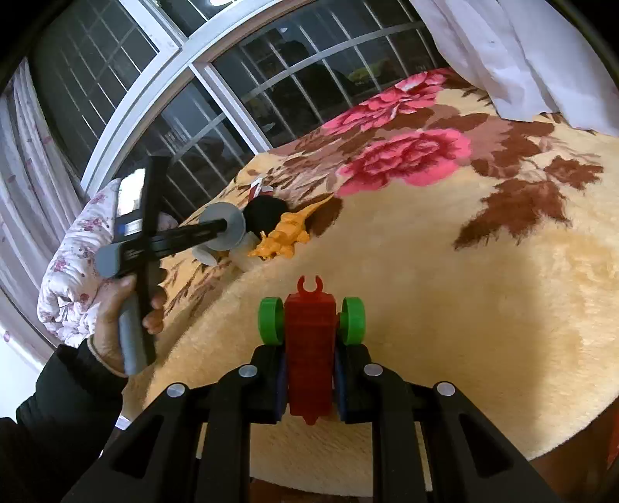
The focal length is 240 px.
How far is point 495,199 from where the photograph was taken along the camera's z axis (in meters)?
0.140

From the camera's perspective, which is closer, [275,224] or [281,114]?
[275,224]

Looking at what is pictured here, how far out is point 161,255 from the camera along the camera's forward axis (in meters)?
0.184

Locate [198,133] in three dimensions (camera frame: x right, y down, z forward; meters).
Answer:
(-0.421, -0.499, 0.704)

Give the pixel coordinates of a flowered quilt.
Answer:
(74, 271)

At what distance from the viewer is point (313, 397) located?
0.095 metres

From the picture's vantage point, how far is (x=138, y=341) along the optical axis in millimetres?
176

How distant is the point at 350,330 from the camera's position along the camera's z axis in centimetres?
9.1

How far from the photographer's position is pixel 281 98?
618 mm

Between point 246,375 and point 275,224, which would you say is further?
point 275,224

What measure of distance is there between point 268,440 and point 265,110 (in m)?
0.832

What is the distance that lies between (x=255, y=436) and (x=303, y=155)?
1.782 feet

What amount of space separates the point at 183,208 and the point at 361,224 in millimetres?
982

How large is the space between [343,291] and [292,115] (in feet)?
2.350

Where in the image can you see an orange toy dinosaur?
(284,236)

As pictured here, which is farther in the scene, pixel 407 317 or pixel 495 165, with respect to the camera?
pixel 495 165

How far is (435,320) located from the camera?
0.111m

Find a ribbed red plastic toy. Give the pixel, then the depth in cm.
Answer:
(310,348), 9.3 cm

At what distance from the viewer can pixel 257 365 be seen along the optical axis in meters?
0.081

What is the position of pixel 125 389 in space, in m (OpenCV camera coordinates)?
(-0.275, 0.179, 0.235)
